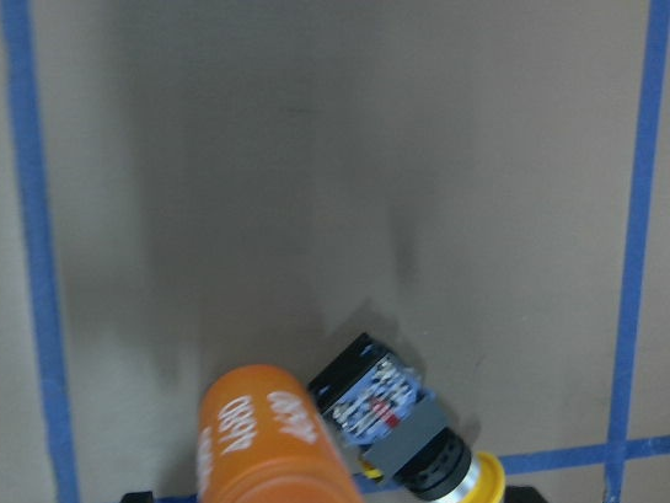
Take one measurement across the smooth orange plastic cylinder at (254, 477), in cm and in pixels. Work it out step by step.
Physical size ≈ 4.6 cm
Edges: (198, 477), (349, 477)
Size in the image = 349 − 198 = 151 px
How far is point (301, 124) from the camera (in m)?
0.21
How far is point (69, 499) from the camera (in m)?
0.23
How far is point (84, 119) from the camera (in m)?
0.20
